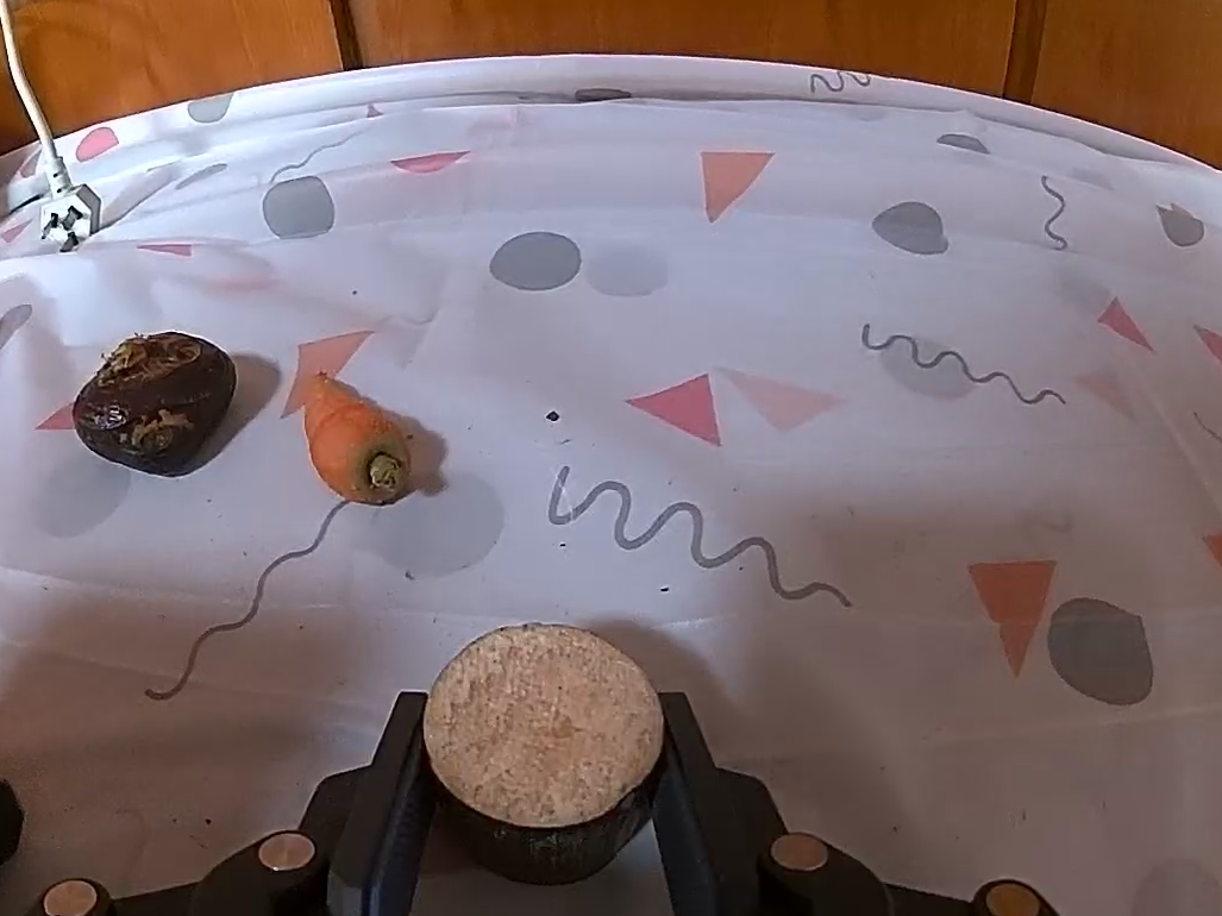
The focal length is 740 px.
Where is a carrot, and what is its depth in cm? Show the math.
Location: (361, 452)
Opposite edges: (326, 483), (377, 407)
Apparent size = √((377 - 326)² + (483 - 407)²) = 92 px
True size ≈ 2.1 cm
Depth = focal length · true size / apparent size = 740 · 2.1 / 92 = 16.9 cm
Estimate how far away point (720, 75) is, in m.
0.320
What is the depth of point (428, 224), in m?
0.253
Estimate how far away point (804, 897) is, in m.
0.069
